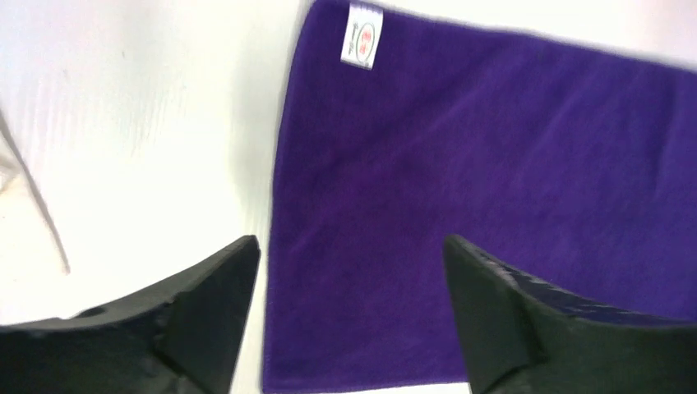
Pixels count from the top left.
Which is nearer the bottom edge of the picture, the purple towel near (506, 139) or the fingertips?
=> The fingertips.
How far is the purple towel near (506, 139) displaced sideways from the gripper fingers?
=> Right by 0.12 meters.
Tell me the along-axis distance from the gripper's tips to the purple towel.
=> 0.13 meters.
